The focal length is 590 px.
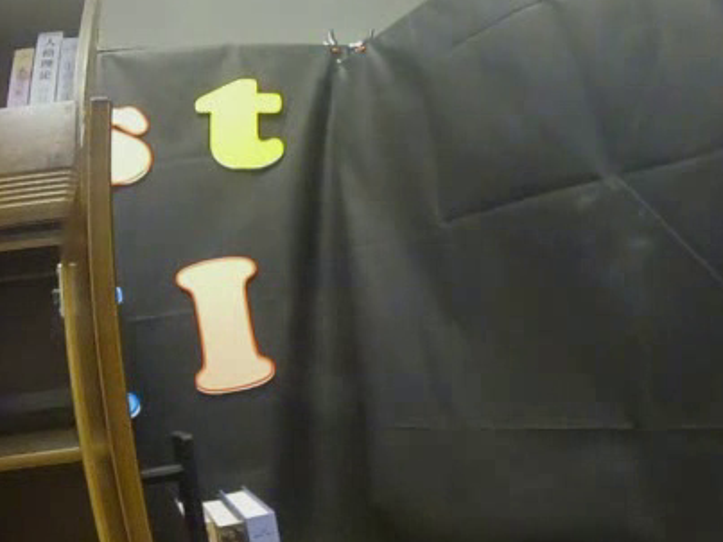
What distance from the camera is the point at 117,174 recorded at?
1.274 meters

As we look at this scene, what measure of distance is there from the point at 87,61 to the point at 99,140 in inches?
16.26

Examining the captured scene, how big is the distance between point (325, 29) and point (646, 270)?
1.336 meters

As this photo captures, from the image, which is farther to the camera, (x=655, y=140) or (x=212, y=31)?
(x=212, y=31)

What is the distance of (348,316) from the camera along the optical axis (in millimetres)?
1228

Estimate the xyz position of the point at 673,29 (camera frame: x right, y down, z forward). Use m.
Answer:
(0.398, -0.387, 0.616)

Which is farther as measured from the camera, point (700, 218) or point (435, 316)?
point (435, 316)

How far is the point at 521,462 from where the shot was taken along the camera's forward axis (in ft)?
2.455

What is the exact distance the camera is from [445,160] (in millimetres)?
1007

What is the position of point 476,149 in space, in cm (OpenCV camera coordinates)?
(19.0, -23.7, 93.8)

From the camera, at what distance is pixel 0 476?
2.328 ft

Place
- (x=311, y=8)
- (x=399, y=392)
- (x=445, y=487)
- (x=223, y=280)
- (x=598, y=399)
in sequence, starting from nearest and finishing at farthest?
(x=598, y=399) → (x=445, y=487) → (x=399, y=392) → (x=223, y=280) → (x=311, y=8)

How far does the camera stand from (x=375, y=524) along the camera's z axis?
1019 millimetres

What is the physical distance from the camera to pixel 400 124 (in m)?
1.152

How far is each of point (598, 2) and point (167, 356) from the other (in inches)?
44.41

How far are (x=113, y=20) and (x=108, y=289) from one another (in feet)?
5.101

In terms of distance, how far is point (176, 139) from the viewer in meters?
1.345

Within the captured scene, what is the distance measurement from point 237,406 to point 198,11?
4.181 feet

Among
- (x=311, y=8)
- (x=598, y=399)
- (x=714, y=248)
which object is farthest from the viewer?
(x=311, y=8)

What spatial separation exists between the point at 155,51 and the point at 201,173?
18.20 inches

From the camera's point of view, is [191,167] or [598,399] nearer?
[598,399]

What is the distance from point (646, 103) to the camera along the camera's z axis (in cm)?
65.6

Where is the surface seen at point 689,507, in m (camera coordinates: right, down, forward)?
(0.380, 0.277, 0.521)
